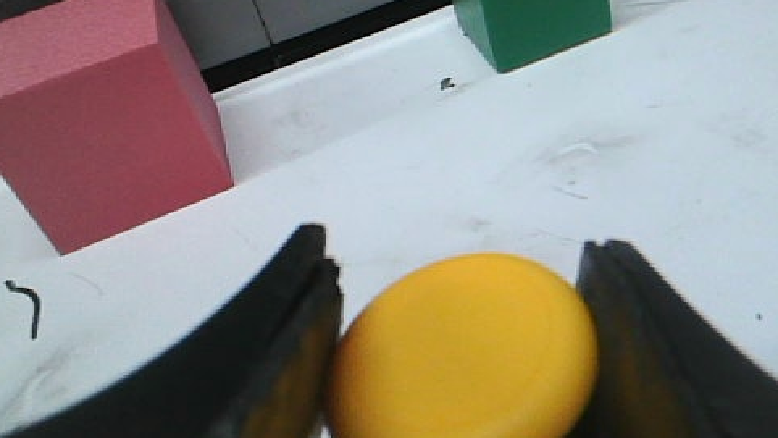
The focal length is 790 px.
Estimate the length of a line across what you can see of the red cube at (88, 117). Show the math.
Actual size ≈ 8.0 cm
Edge pixels: (45, 9), (131, 225)
Size in the image = √((131 − 45)² + (225 − 9)²) = 232 px
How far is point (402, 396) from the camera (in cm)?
9.8
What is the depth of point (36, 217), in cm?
25.4
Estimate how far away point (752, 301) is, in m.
0.192
